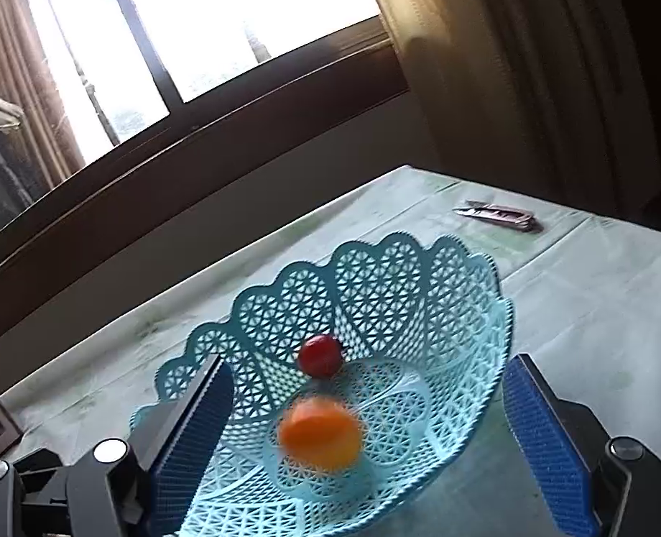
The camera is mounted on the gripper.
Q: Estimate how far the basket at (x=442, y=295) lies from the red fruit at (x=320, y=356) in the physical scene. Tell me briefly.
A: Roughly 3.2 inches in a straight line.
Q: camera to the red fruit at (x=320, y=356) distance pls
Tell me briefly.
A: The camera is 10.5 inches from the red fruit at (x=320, y=356).
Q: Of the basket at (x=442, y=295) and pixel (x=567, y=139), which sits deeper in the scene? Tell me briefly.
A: My answer is pixel (x=567, y=139).
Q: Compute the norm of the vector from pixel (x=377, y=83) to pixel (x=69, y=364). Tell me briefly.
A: Around 28.0 inches.
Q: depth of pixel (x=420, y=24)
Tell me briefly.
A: Depth: 29.5 inches.
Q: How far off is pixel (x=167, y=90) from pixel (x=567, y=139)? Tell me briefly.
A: Approximately 31.7 inches.
